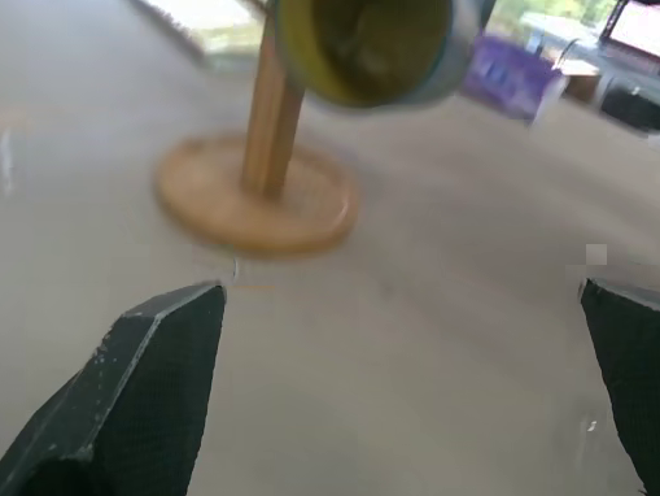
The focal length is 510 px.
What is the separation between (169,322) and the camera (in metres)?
0.076

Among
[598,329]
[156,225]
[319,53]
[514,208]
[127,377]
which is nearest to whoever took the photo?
[127,377]

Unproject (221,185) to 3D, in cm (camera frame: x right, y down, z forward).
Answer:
(-6.3, -3.7, 30.6)

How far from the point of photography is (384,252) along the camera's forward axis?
311 millimetres

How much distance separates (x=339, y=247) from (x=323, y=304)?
54 millimetres

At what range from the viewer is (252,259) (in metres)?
0.277

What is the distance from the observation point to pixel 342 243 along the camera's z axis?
0.309 metres

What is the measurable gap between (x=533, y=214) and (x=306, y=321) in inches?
9.53

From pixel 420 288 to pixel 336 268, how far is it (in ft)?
0.161

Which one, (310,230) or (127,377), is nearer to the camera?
(127,377)

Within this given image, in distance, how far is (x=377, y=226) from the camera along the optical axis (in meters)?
0.335

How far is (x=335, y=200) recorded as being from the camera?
0.336m

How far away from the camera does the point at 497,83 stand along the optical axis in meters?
0.612

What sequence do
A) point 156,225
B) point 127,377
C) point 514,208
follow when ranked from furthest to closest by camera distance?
1. point 514,208
2. point 156,225
3. point 127,377

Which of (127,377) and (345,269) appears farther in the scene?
(345,269)

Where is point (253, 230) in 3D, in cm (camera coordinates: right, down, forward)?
(-4.1, -0.9, 27.9)

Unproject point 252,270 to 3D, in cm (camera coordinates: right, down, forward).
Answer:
(-4.0, 1.2, 26.9)

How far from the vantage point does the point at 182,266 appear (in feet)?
0.853

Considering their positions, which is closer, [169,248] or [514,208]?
[169,248]

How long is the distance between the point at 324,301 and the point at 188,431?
183 millimetres

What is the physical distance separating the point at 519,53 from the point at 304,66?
48.1 cm

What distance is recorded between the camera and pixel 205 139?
0.340 meters

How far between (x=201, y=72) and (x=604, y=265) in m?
0.382
